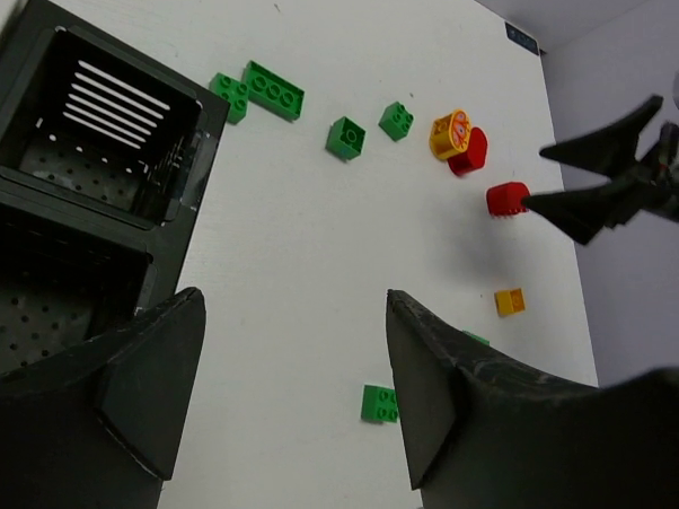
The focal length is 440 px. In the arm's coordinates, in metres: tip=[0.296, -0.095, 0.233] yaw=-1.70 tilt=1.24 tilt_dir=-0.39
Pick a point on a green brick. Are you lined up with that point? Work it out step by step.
Green brick: pixel (379, 404)
Spot straight below the gripper: (121, 336)
Error right in the image ~ 0.241 m
Error up in the image ~ -0.054 m
Image right, in the arm's axes = (cos(yaw), sin(yaw)) = (cos(-1.70), sin(-1.70)) = (-0.129, -0.992)
Image up, in the arm's axes = (-sin(yaw), cos(yaw)) = (0.992, -0.129)
Move = error right * image right + error up * image up = 0.241 * (-0.129, -0.992) + (-0.054) * (0.992, -0.129) = (-0.085, -0.232) m
Target = tip + move = (0.296, -0.095) + (-0.085, -0.232) = (0.211, -0.327) m
Distance to move = sqrt((-0.085)**2 + (-0.232)**2) = 0.247 m
Lined up (within 0.02 m)? 0.247 >= 0.02, so no
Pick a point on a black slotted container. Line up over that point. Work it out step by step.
Black slotted container: pixel (93, 120)
Spot straight below the gripper: (121, 336)
Error right in the image ~ -0.047 m
Error up in the image ~ 0.131 m
Image right, in the arm's axes = (cos(yaw), sin(yaw)) = (cos(-1.70), sin(-1.70)) = (-0.129, -0.992)
Image up, in the arm's axes = (-sin(yaw), cos(yaw)) = (0.992, -0.129)
Move = error right * image right + error up * image up = -0.047 * (-0.129, -0.992) + 0.131 * (0.992, -0.129) = (0.136, 0.030) m
Target = tip + move = (0.296, -0.095) + (0.136, 0.030) = (0.432, -0.065) m
Distance to move = sqrt(0.136**2 + 0.030**2) = 0.139 m
Already lined up (within 0.02 m)? 0.139 >= 0.02, so no
